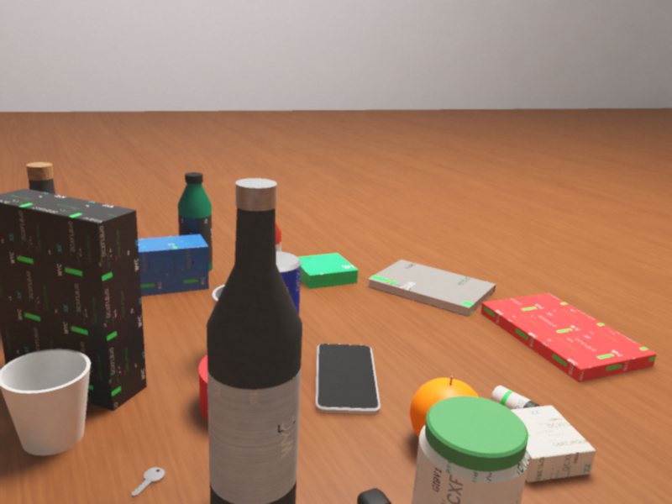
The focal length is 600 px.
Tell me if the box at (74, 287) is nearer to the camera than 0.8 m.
yes

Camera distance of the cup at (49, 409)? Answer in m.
0.574 m

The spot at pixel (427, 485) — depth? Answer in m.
0.429 m

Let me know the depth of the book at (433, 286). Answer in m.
1.022 m

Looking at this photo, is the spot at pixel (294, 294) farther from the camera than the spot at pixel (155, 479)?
yes

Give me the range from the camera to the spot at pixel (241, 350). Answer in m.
0.448 m

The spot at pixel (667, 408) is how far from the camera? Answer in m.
0.737 m

